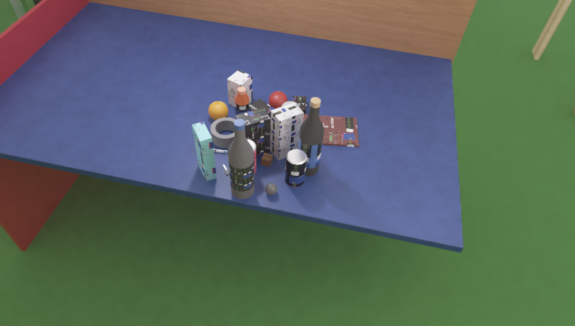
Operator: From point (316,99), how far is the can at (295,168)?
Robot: 0.2 meters or so.
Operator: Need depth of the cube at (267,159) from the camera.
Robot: It's 1.5 meters away.
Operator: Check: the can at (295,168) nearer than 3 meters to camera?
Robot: Yep
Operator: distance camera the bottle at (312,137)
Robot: That's 1.3 meters.
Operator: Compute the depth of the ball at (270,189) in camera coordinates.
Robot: 1.4 meters.
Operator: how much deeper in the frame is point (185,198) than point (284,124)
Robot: I'd say 0.9 meters.
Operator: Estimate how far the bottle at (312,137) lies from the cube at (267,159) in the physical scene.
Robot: ~0.2 meters
